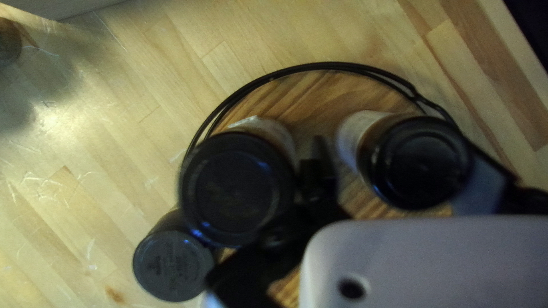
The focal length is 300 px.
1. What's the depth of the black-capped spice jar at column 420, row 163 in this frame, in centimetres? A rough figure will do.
13
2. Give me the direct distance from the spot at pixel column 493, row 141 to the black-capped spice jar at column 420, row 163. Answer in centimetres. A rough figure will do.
20
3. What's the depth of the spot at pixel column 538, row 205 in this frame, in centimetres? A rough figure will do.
11
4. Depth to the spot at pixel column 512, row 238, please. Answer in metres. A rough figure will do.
0.07
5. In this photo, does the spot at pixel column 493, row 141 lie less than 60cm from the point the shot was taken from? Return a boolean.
true
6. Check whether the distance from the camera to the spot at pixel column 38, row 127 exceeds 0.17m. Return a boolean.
true
